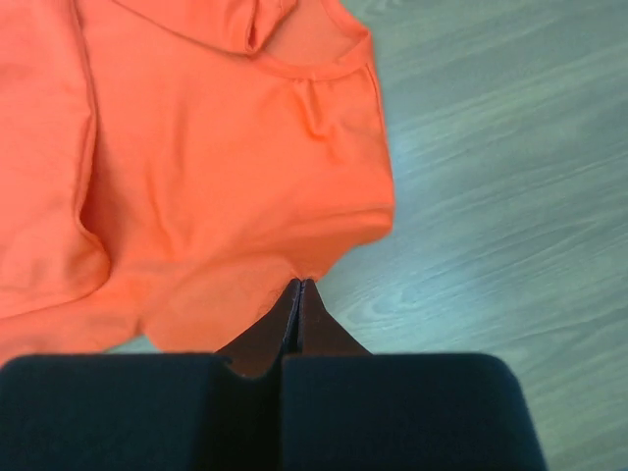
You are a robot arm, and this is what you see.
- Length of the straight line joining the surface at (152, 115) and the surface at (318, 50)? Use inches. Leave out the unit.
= 5.3
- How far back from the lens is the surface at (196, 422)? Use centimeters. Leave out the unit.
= 3.5
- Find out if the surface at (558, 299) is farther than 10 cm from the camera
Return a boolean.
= True
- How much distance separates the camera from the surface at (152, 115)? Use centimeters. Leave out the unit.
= 28.9
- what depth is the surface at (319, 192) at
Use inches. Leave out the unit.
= 11.3
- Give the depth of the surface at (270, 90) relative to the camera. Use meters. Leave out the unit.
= 0.290
